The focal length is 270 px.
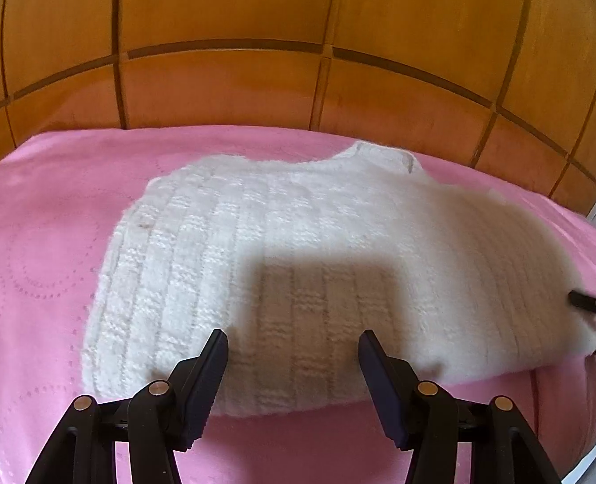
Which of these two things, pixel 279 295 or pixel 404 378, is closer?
pixel 404 378

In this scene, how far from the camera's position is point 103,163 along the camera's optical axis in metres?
0.30

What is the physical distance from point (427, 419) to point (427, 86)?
1.792 ft

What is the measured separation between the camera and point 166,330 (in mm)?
114

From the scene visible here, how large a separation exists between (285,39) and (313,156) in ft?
0.74

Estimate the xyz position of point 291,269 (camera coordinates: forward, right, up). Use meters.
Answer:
(0.150, -0.004, -0.015)

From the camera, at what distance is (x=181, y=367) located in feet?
0.26

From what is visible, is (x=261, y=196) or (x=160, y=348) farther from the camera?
(x=261, y=196)

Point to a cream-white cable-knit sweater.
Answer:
(316, 278)

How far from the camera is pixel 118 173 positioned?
0.916ft

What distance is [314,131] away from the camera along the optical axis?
0.49 meters

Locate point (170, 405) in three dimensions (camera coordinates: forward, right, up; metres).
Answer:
(0.062, -0.037, -0.046)

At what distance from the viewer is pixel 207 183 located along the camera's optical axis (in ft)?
0.65

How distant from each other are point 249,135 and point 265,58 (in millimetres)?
151

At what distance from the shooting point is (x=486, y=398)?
12.9 centimetres

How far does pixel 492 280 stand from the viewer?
15.9cm

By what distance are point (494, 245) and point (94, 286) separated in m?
0.32

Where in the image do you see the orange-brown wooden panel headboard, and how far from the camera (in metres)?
(223, 83), 0.414 metres

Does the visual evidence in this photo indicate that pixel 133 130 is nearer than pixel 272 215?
No
